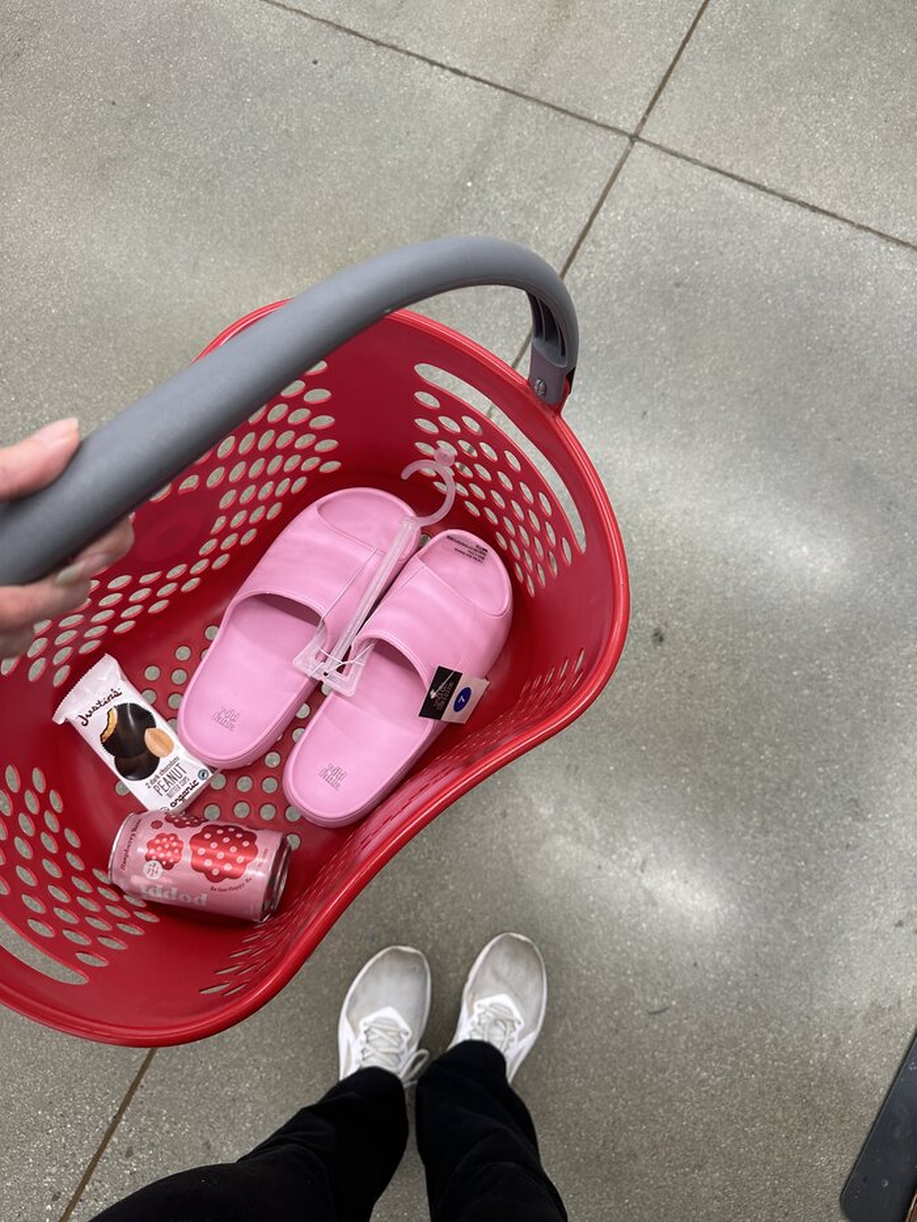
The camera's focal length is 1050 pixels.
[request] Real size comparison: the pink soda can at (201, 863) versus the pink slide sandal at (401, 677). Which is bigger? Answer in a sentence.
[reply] I think the pink slide sandal.
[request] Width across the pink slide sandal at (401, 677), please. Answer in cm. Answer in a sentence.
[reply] I'd estimate 8.8 cm.
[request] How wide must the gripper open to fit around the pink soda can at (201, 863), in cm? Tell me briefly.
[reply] Probably around 5.9 cm.
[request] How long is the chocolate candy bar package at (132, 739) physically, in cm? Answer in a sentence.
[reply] It measures roughly 11.8 cm.
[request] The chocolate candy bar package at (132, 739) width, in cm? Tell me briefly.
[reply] Approximately 5.1 cm.
